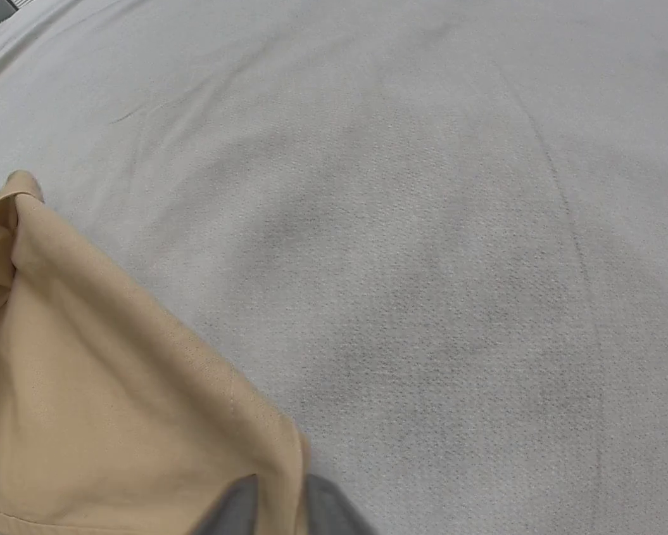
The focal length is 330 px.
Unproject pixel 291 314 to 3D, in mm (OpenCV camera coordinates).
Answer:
(-17, 18, 129)

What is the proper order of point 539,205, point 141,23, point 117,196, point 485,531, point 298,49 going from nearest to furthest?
1. point 485,531
2. point 539,205
3. point 117,196
4. point 298,49
5. point 141,23

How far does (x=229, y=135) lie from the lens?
17.6 centimetres

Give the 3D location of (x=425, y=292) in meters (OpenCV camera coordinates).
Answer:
(0.036, 0.009, 0.127)

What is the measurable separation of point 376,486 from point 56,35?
2.135 ft

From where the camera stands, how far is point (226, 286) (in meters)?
0.137

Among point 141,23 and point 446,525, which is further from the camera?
point 141,23

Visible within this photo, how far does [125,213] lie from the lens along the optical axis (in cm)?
16.6

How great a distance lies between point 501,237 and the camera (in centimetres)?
13.3

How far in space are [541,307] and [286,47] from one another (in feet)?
0.719

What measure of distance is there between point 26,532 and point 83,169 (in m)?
0.237

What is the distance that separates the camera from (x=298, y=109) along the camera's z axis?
0.177 metres

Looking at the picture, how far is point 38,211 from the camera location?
0.126 metres

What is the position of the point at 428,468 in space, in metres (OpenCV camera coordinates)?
(0.036, 0.069, 0.102)

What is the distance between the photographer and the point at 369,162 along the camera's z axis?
0.508 feet

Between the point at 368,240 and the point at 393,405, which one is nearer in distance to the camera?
the point at 393,405

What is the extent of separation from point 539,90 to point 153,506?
28.4cm

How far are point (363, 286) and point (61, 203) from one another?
214mm

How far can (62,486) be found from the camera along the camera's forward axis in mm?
94

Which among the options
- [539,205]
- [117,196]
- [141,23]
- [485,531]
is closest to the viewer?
[485,531]

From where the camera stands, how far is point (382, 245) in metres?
0.137

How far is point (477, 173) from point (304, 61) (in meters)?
0.132

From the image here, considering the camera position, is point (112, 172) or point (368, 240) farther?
point (112, 172)
